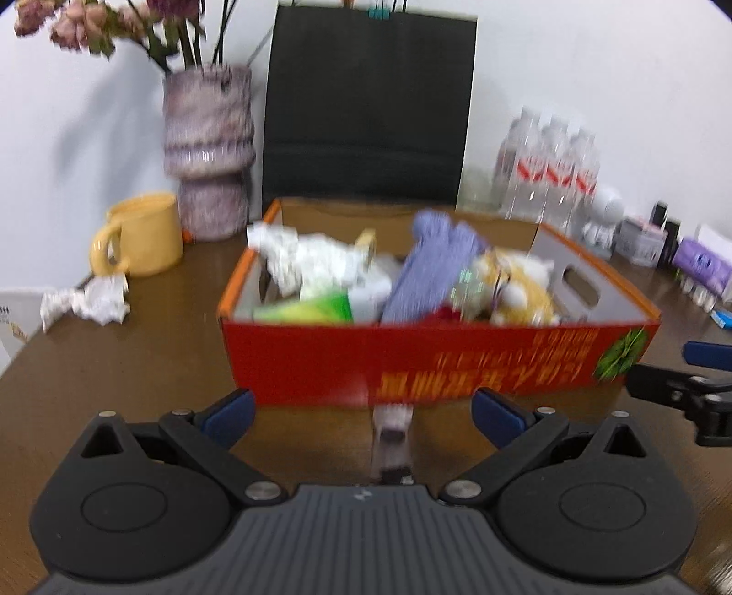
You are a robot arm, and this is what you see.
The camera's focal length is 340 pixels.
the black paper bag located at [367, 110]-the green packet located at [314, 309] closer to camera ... green packet
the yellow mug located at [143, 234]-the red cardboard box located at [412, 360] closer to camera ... red cardboard box
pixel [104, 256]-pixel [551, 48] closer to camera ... pixel [104, 256]
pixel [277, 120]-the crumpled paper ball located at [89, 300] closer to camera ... crumpled paper ball located at [89, 300]
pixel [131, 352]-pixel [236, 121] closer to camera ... pixel [131, 352]
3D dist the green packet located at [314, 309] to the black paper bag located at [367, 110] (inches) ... 11.1
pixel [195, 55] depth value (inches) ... 11.6
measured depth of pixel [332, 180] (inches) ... 16.2
